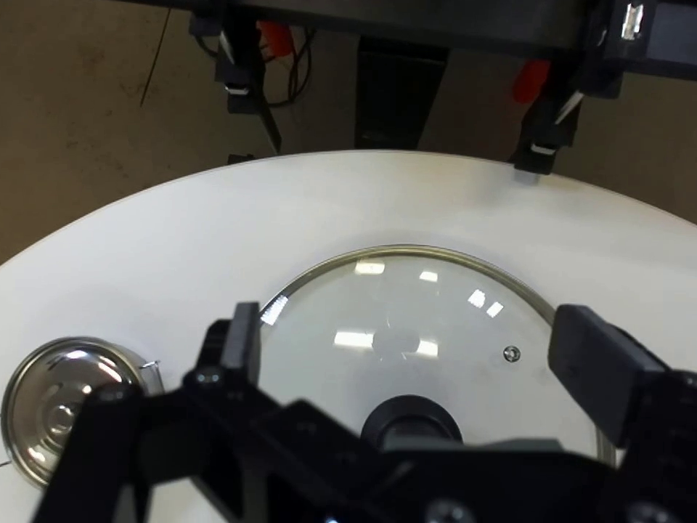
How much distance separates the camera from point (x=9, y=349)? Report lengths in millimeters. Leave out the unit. 370
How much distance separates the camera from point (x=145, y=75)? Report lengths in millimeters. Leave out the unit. 1176
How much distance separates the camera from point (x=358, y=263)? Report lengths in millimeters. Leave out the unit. 370
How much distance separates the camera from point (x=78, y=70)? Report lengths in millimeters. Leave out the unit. 1182
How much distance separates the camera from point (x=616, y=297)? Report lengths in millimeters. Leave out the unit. 362
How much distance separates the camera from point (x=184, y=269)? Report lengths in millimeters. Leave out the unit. 374
